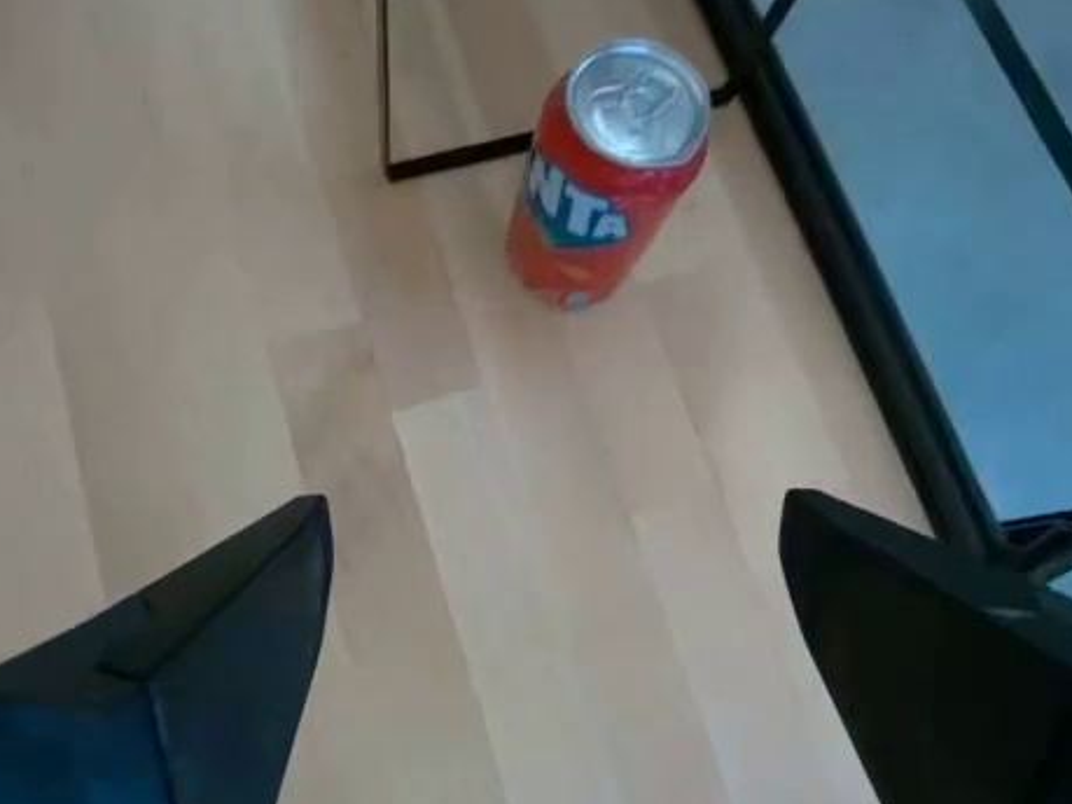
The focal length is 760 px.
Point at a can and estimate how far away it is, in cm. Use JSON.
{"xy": [617, 153], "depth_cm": 27.2}
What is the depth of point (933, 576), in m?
0.08
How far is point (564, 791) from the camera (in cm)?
32.6
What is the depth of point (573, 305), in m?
0.38
